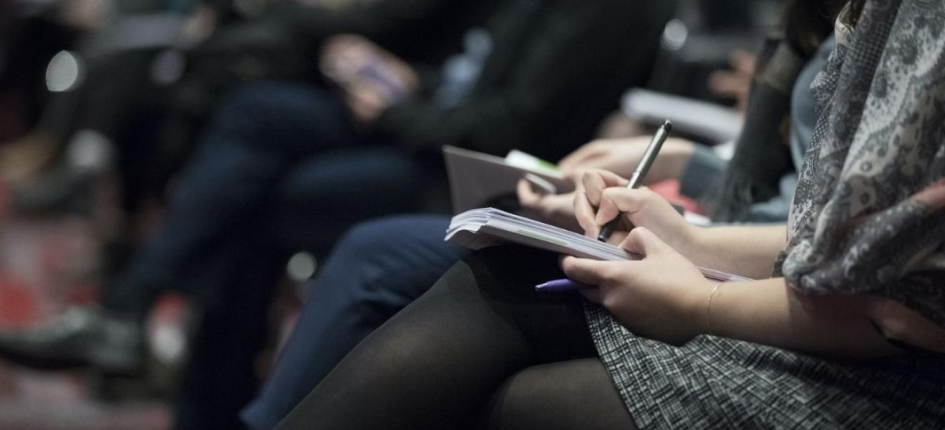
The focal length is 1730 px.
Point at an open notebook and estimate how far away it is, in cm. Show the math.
Position in the image: (539, 236)
Edges: (451, 222), (749, 279)
Size in pixels = √((749 − 451)² + (279 − 222)²) = 303 px
True size ≈ 25.8 cm
Depth = focal length × true size / size in pixels = 1730 × 25.8 / 303 = 147.3 cm
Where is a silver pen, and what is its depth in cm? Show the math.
Position in the image: (640, 172)
Edges: (601, 241), (668, 120)
Size in pixels = √((668 − 601)² + (241 − 120)²) = 138 px
True size ≈ 13.1 cm
Depth = focal length × true size / size in pixels = 1730 × 13.1 / 138 = 164.2 cm
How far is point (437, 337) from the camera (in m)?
1.449
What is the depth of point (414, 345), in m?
1.446
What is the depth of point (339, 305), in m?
1.727
